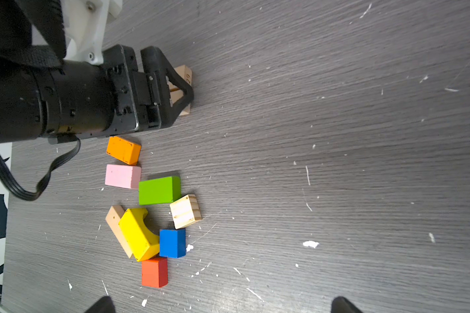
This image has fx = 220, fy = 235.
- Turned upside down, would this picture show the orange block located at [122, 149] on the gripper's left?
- no
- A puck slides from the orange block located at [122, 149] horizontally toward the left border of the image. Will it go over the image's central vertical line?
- no
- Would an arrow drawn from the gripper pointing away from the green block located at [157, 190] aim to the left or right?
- right
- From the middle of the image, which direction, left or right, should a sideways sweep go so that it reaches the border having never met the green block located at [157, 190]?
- right
